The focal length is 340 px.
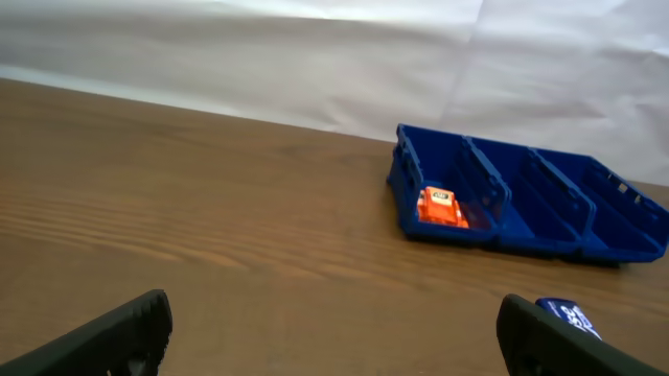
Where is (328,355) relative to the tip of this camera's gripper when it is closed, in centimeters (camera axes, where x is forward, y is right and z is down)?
(16.0, 0.1, 9.1)

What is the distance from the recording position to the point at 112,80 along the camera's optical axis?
0.572m

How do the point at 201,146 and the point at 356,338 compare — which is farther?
the point at 201,146

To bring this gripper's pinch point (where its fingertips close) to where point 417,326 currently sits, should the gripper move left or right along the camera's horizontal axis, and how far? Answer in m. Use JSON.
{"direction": "right", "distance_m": 0.078}

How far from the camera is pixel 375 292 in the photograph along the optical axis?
31.6cm

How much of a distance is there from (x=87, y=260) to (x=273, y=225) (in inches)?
6.76

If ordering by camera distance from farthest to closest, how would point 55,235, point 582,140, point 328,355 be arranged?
point 582,140, point 55,235, point 328,355

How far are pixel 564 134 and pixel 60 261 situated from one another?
0.738 m

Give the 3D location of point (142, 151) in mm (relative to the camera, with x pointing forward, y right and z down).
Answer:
(454, -248, -50)

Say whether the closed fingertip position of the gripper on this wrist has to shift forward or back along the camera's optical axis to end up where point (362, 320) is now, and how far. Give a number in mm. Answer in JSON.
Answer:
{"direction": "forward", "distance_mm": 192}

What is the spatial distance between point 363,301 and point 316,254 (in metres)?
0.069

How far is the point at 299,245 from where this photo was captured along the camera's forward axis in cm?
35.2

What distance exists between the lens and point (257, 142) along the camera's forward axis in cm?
53.0

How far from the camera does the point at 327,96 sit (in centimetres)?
57.1

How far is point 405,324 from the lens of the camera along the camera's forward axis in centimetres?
29.2

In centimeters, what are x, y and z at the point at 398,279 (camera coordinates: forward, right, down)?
(33.6, 7.1, 9.0)

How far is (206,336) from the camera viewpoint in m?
0.253

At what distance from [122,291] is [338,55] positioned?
0.434 metres

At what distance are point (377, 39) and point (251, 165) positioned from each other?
273mm

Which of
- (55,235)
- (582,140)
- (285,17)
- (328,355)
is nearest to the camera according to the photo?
(328,355)

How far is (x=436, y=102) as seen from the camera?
56.9 centimetres

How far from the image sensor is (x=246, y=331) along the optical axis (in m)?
0.262

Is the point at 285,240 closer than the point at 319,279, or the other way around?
the point at 319,279

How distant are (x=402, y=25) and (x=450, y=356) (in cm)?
44.7

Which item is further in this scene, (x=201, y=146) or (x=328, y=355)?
(x=201, y=146)

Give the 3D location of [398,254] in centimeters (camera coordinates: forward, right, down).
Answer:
(36.6, 7.8, 7.1)

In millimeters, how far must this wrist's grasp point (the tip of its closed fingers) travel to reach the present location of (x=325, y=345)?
188
